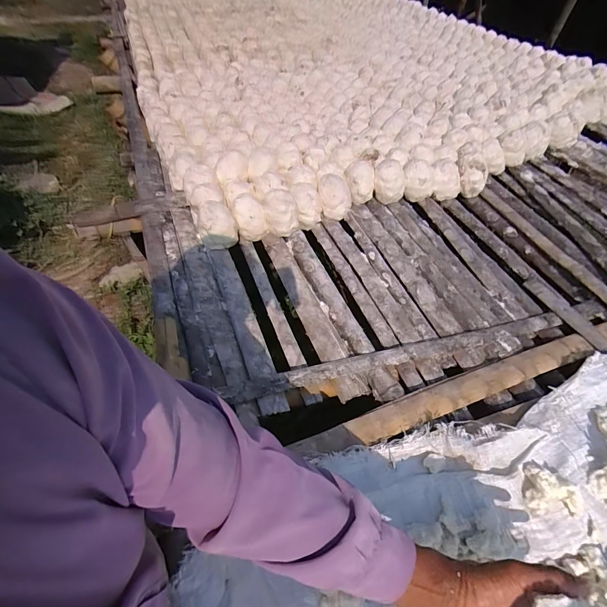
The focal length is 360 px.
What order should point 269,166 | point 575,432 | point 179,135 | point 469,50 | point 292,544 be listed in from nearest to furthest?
point 292,544 < point 575,432 < point 269,166 < point 179,135 < point 469,50

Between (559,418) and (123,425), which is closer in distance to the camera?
(123,425)

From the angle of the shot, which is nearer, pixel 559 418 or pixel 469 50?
pixel 559 418

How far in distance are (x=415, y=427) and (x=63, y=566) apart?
0.513m

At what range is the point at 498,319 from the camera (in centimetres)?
74.0

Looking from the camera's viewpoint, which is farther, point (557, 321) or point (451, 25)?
point (451, 25)

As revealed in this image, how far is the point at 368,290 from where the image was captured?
78.4cm

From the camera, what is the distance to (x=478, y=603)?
32.4 centimetres

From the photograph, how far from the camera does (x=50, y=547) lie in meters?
0.161

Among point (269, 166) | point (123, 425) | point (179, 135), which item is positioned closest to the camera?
point (123, 425)

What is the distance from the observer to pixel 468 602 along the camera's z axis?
32.4 centimetres

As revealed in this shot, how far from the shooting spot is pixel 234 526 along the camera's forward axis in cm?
30.6

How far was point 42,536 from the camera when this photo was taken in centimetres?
15.7

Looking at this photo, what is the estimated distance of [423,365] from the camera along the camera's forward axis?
67.7 centimetres

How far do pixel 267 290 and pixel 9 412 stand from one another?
63.9 cm

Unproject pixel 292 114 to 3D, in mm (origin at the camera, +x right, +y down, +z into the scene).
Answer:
(-36, -606, 1141)

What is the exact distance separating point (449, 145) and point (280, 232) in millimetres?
599

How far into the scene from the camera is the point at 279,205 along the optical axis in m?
0.810

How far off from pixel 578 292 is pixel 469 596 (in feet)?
2.304

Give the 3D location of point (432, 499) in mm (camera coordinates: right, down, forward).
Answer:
(184, 280, 508)

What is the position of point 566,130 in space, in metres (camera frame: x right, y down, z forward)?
(0.822, -0.540, 1.114)

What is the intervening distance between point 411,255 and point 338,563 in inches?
26.76

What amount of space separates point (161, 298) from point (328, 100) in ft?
3.224
